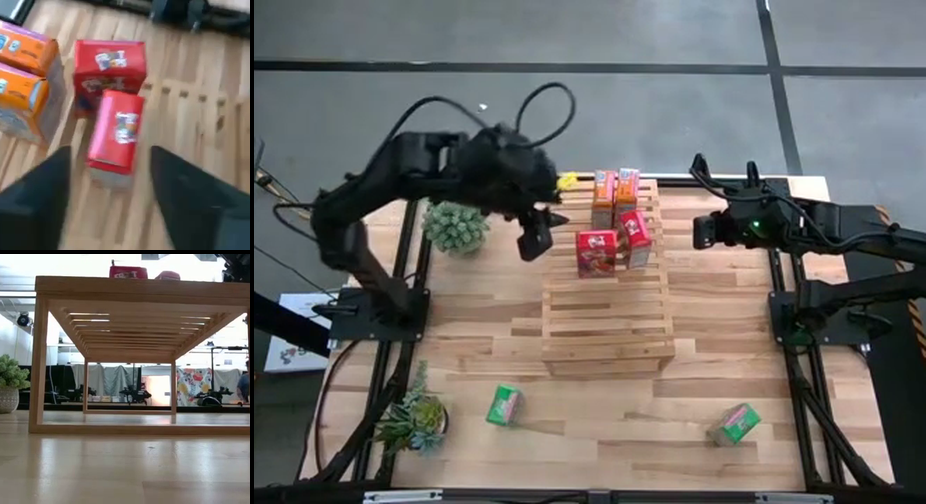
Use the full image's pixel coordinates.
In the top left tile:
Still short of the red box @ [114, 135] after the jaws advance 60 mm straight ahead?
yes
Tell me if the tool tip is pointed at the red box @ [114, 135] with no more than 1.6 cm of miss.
no
